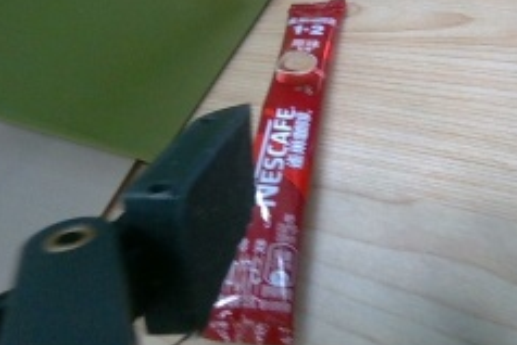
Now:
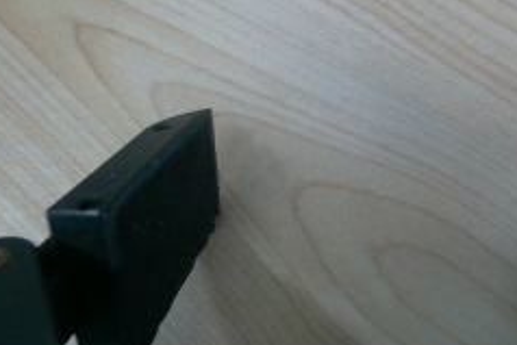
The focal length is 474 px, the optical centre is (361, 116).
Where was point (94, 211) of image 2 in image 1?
on the gripper
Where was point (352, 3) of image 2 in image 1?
out of view
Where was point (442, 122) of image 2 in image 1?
out of view
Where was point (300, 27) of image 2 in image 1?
out of view
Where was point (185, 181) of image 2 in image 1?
on the gripper
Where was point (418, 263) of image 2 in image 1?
out of view
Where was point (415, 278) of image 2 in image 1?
out of view
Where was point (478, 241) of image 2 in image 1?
out of view
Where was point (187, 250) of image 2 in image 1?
on the gripper
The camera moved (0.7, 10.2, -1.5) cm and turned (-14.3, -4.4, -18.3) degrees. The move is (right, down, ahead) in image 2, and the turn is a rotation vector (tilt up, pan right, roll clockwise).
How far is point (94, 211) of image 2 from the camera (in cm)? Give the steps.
Same point in image 1: it moves with the camera, so can't triangulate
Depth by eye ≈ 5.8 cm
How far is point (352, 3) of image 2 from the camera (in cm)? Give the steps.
Same point in image 1: out of view, so can't triangulate
Depth by eye ≈ 12.9 cm
